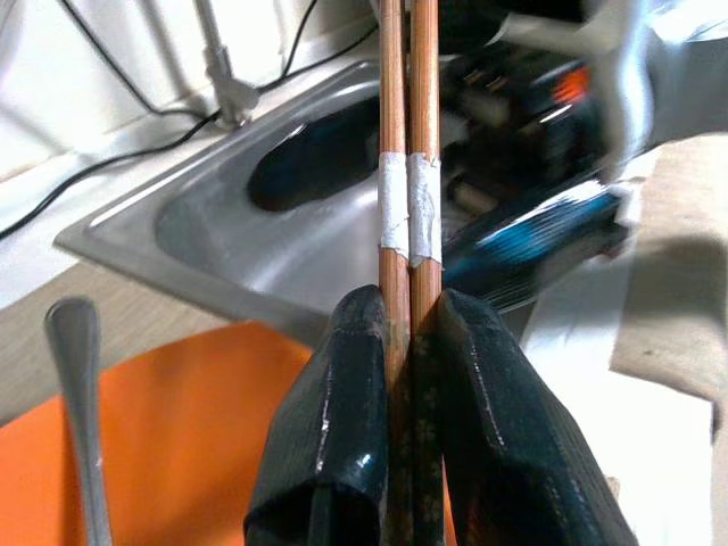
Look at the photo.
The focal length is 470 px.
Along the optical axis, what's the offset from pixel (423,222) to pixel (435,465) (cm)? Approx. -2.0 cm.
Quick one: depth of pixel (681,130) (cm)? Approx. 19.5 cm.
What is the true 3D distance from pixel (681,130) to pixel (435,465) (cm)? Approx. 19.2 cm.
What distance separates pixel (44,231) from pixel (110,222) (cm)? Approx. 6.3 cm.
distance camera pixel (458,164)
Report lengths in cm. Approx. 17.4 cm.
